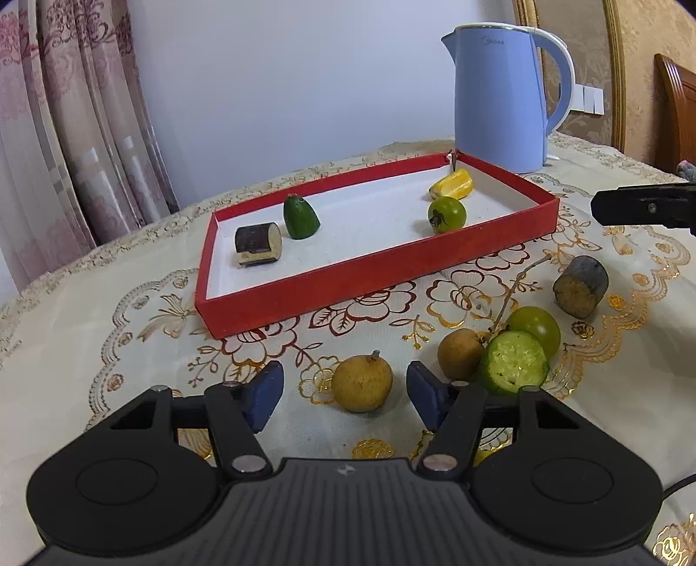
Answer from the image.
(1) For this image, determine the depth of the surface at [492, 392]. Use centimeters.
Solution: The distance from the camera to the surface at [492, 392] is 12.8cm.
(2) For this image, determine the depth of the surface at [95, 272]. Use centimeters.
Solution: The distance from the camera to the surface at [95, 272] is 35.9cm.
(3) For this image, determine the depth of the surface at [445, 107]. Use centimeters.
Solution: The distance from the camera to the surface at [445, 107] is 94.5cm.
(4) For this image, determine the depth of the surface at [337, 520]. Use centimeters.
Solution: The distance from the camera to the surface at [337, 520] is 4.4cm.
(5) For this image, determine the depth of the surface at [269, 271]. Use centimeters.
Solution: The distance from the camera to the surface at [269, 271] is 27.7cm.
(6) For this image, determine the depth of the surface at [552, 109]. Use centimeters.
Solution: The distance from the camera to the surface at [552, 109] is 72.8cm.
